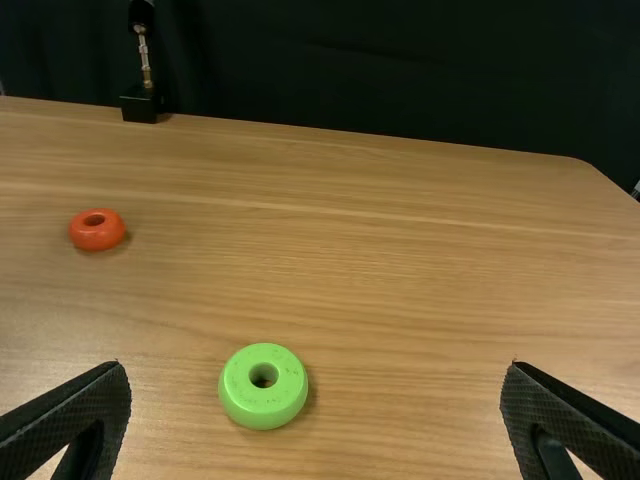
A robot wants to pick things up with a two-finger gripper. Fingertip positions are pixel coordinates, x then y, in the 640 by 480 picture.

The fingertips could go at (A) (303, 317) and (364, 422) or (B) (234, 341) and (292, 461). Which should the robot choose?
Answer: B

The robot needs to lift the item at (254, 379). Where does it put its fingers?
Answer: [[201, 391], [323, 394]]

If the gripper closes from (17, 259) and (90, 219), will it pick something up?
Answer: No

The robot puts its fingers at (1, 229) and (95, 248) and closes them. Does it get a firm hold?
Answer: No

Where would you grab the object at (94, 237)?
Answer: [[57, 245], [138, 227]]

